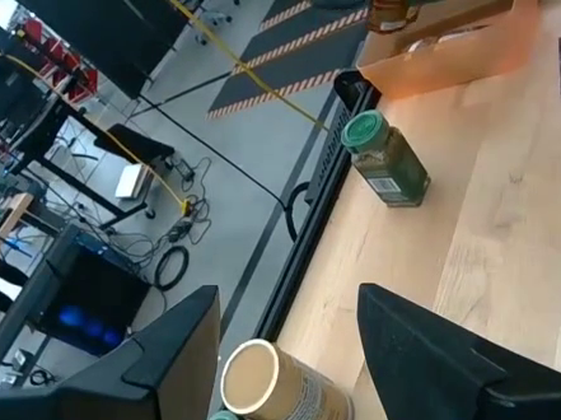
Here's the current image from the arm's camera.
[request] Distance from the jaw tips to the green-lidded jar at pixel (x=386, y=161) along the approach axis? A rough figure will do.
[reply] Approximately 300 mm
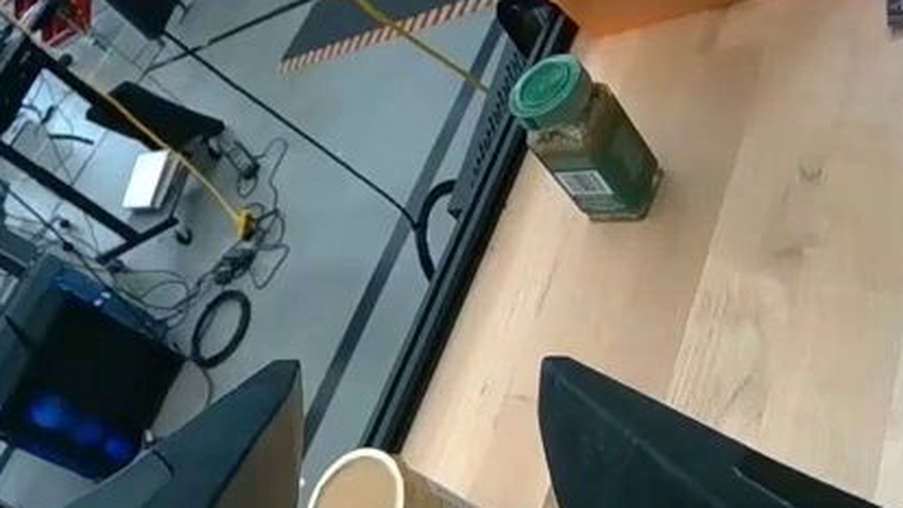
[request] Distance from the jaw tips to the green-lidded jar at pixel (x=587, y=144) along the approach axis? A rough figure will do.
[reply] Approximately 301 mm
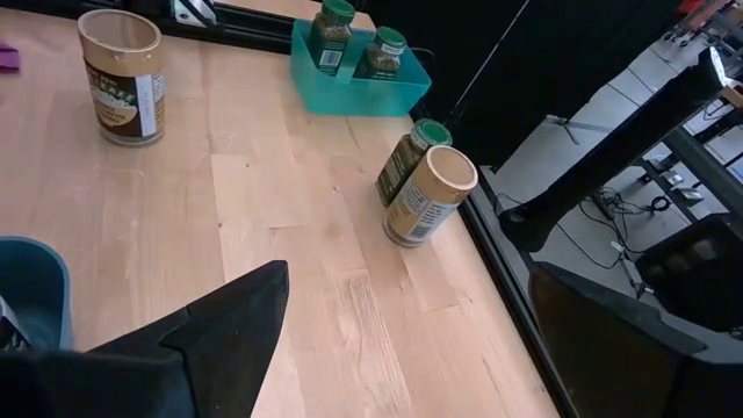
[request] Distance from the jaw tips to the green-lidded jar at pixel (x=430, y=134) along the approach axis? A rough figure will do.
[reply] Approximately 306 mm
